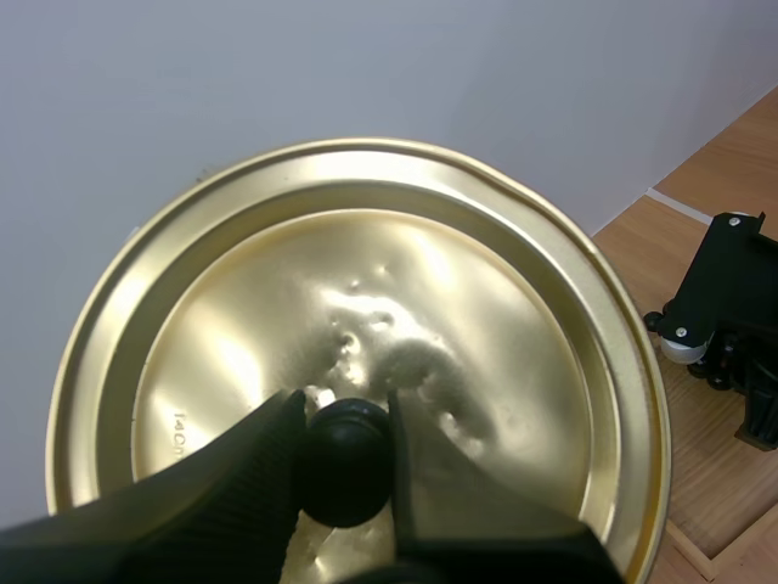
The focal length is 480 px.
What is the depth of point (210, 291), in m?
0.143
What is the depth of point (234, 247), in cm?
14.4
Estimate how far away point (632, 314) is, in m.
0.128
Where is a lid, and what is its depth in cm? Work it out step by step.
Position in the image: (336, 268)
Opposite edges: (85, 309), (659, 377)
Apparent size = √((659 - 85)² + (377 - 309)²) = 578 px
Actual size ≈ 16.2 cm
Distance from the camera = focal length · actual size / apparent size = 480 · 16.2 / 578 = 13.5 cm
